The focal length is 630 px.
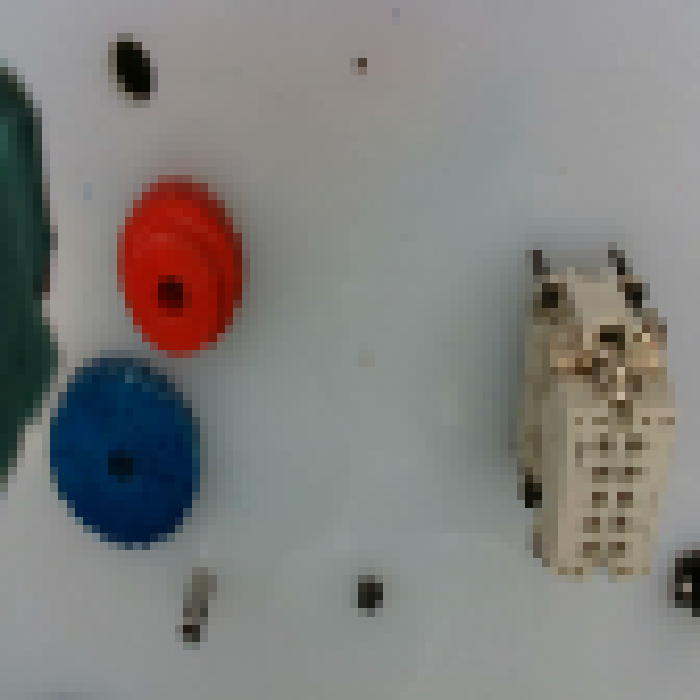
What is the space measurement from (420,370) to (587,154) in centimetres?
13.1

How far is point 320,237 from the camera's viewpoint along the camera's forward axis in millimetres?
294

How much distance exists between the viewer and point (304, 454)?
0.328 metres

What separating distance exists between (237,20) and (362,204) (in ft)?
0.340

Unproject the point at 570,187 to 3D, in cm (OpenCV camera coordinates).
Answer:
(10.0, -7.5, 27.8)

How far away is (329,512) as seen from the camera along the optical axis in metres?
0.337

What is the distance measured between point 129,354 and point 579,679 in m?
0.330

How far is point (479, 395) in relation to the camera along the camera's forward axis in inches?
12.35

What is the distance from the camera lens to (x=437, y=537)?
338mm

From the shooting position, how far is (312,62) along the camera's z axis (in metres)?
0.268

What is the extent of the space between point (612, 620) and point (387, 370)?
0.203 meters

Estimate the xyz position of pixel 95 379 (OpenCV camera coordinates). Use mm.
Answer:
(-135, 15, 314)

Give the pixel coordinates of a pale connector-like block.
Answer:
(612, 420)

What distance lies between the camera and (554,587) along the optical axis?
0.338 metres

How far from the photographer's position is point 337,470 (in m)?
0.330
